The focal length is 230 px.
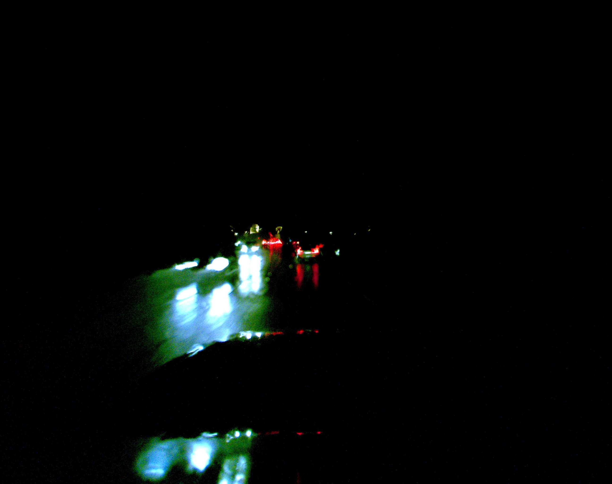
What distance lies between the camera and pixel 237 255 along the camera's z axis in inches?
493

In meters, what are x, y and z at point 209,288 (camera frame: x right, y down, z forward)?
(-4.76, 2.22, 10.75)

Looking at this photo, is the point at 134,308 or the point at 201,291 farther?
the point at 201,291

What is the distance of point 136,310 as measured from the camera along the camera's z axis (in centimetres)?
560

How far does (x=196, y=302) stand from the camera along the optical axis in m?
6.15

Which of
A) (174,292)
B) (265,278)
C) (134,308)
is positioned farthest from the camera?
(265,278)

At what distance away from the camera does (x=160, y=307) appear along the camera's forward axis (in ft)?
18.8

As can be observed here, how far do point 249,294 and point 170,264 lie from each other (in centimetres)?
1283

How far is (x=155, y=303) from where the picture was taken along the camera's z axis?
618cm

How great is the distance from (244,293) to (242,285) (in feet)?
4.81

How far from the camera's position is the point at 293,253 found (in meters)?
18.1

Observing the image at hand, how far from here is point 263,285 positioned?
852 cm

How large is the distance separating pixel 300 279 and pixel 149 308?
503 inches

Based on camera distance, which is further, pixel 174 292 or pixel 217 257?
pixel 217 257

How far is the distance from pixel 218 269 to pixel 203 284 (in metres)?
1.00

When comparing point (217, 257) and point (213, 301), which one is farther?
point (217, 257)

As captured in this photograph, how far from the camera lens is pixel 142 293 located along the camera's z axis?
7704 millimetres

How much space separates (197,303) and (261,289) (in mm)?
2146

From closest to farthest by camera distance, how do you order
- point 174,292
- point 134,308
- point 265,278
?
point 134,308 < point 174,292 < point 265,278

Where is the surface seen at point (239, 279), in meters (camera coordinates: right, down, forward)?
(-3.03, 1.63, 9.82)

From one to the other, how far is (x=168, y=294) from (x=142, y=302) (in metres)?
0.89

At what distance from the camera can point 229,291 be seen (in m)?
7.51

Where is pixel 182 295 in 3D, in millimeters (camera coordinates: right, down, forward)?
(-3892, 1640, 6960)
